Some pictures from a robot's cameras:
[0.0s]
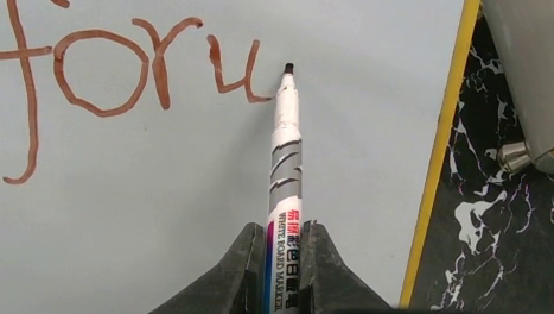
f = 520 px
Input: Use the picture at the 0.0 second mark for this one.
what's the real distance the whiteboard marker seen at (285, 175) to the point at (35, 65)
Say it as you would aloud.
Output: ten centimetres
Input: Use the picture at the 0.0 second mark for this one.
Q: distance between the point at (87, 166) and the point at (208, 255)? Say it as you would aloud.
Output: eight centimetres
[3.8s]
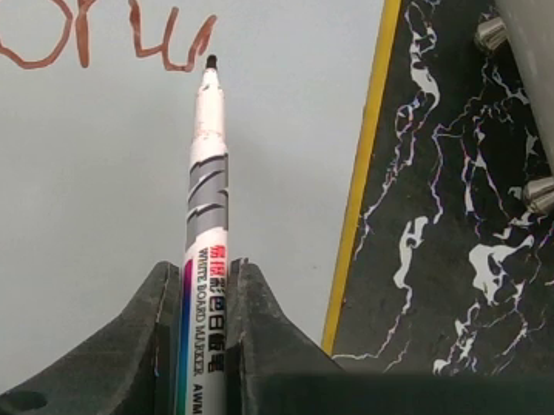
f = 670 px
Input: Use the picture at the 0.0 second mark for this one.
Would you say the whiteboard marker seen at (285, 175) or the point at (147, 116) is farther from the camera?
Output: the point at (147, 116)
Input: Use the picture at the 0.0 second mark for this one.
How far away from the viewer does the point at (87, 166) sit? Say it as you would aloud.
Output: twenty-one centimetres
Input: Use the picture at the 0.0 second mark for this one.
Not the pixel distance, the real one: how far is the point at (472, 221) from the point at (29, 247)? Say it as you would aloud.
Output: thirty centimetres
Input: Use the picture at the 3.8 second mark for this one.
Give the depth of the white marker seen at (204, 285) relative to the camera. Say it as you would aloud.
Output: thirteen centimetres
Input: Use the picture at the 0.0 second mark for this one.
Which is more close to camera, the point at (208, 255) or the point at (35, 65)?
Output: the point at (35, 65)
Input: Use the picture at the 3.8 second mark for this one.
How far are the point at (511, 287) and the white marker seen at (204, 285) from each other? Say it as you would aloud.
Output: thirty-five centimetres
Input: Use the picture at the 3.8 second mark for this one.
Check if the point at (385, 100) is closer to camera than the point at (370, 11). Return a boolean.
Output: false
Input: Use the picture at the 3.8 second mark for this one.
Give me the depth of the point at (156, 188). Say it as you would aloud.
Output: twenty-nine centimetres
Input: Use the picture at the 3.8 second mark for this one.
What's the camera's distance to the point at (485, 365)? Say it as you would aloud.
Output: forty-two centimetres
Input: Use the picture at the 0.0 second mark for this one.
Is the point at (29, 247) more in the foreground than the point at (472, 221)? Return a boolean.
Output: true
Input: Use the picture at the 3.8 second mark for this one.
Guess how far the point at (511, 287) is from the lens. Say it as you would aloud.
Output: forty-four centimetres
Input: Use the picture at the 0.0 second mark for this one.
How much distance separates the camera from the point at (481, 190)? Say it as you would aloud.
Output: thirty-nine centimetres
